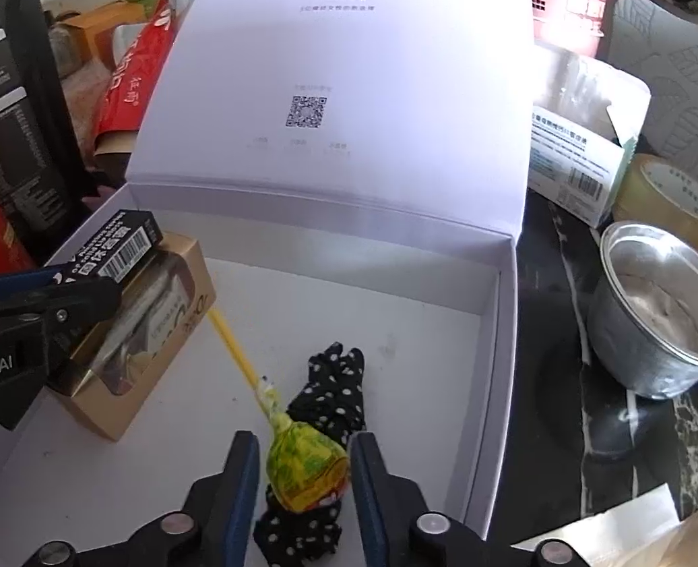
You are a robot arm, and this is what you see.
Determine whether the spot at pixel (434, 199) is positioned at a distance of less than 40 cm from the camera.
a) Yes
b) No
a

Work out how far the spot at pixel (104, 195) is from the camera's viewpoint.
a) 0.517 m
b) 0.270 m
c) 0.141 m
b

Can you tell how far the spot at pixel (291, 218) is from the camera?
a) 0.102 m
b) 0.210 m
b

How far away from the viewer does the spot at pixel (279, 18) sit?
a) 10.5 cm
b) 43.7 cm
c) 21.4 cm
c

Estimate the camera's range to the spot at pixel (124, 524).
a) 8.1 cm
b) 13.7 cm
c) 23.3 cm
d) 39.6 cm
b

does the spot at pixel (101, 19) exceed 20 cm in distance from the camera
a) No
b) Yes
b

